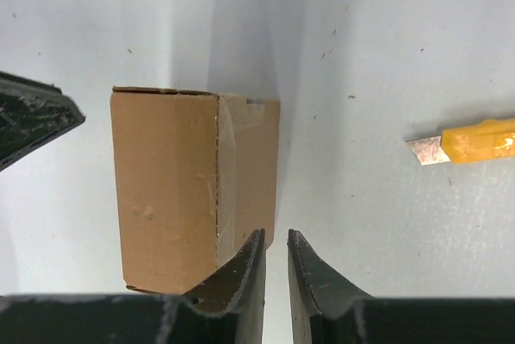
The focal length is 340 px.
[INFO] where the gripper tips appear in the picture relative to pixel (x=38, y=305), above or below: above
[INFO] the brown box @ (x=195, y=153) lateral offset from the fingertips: left by 3.9 cm
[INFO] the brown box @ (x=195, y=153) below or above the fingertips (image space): above
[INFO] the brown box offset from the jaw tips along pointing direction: 3.7 cm
